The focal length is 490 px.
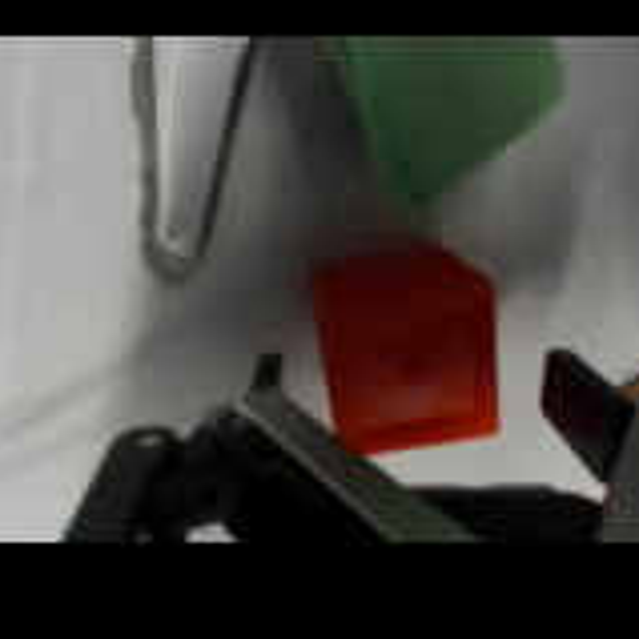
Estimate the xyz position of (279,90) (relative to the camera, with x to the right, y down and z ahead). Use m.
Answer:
(-0.014, -0.082, 0.170)

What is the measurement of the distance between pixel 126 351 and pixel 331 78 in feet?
0.440

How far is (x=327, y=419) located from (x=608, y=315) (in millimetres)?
131

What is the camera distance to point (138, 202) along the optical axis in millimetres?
180

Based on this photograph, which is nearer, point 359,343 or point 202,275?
point 359,343

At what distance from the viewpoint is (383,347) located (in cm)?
15.6

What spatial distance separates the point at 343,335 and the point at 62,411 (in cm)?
13.4

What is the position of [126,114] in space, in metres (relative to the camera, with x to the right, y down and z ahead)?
(-0.069, -0.073, 0.169)

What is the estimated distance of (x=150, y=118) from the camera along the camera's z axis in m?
0.169

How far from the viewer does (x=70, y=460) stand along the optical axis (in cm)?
21.7

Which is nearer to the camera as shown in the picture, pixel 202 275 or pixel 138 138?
pixel 138 138

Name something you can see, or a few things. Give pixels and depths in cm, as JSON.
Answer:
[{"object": "red cube", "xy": [403, 343], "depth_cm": 15.7}]

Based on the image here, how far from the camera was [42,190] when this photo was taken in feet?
0.578

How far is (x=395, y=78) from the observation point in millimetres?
114

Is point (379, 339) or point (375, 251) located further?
point (375, 251)

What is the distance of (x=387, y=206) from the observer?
188 millimetres

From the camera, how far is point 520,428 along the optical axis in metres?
0.229

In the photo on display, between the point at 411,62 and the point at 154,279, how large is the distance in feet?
0.409
